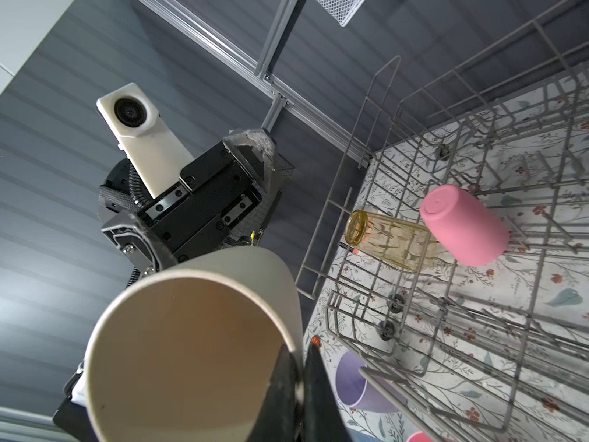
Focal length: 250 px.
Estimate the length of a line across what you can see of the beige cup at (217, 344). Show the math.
Actual size ≈ 7.0 cm
Edge pixels: (88, 344), (301, 344)
Size in the image = 301 - 88 = 213 px
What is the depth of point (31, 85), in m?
0.594
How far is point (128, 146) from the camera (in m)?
0.201
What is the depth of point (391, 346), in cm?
48.2
